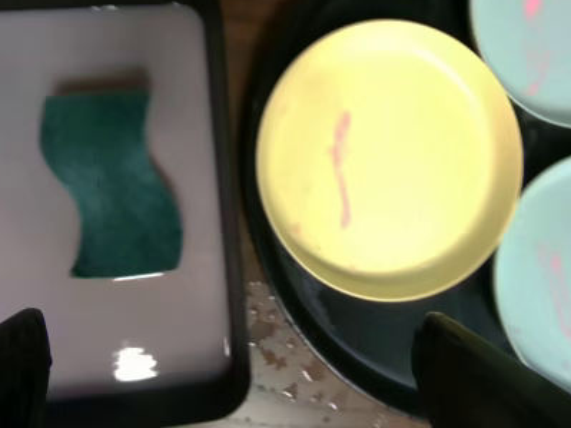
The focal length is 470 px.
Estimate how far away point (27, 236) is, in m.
0.30
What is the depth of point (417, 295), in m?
0.31
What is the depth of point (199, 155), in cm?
30.9
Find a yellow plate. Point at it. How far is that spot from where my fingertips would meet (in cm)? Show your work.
Where the fingertips would meet: at (227, 336), depth ≈ 9.5 cm
Yellow plate: at (389, 139), depth ≈ 32.5 cm
Forward = object depth - fingertip depth = 32.5 - 9.5 = 23.0 cm
Right of the fingertips ≈ 11.1 cm
Down from the fingertips ≈ -5.6 cm
Distance = √(forward² + right² + down²) = √(23.0² + 11.1² + (-5.6)²) = 26.1 cm
